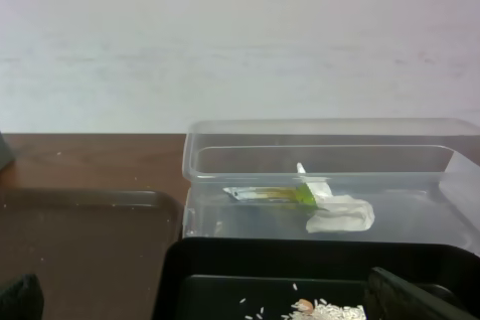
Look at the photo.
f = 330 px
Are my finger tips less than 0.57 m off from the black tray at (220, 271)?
Yes
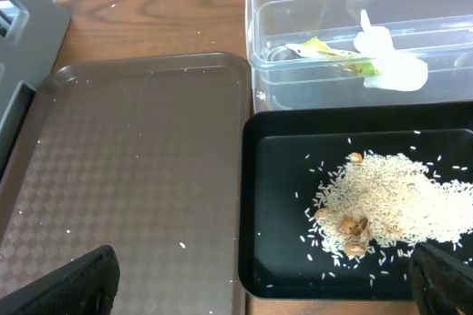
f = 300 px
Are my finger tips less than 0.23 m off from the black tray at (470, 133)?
No
